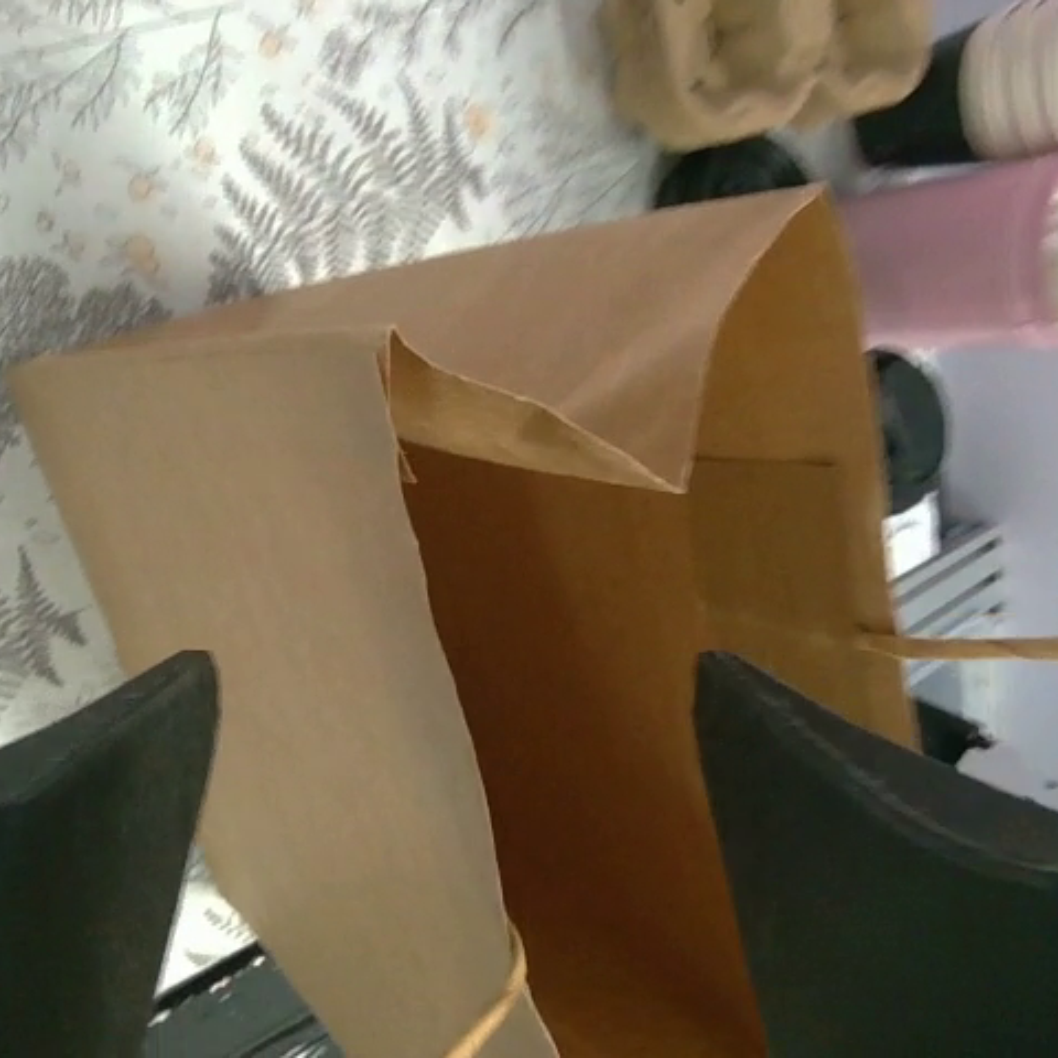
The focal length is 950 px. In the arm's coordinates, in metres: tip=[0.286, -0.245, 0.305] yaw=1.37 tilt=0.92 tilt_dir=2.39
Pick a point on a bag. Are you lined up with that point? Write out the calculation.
Bag: at (616, 369)
Spot straight below the gripper: (109, 523)
Gap right in the image: about 0.024 m
Gap up in the image: about 0.046 m
Image right, in the arm's axes = (cos(yaw), sin(yaw)) = (cos(1.37), sin(1.37)) = (0.199, 0.980)
Image up, in the arm's axes = (-sin(yaw), cos(yaw)) = (-0.980, 0.199)
Move = gap right * image right + gap up * image up = 0.024 * (0.199, 0.980) + 0.046 * (-0.980, 0.199) = (-0.040, 0.033) m
Goal = tip + move = (0.286, -0.245) + (-0.040, 0.033) = (0.246, -0.212) m
Distance to move = sqrt((-0.040)^2 + 0.033^2) = 0.052 m
Lined up (within 0.02 m)? 0.052 >= 0.02, so no
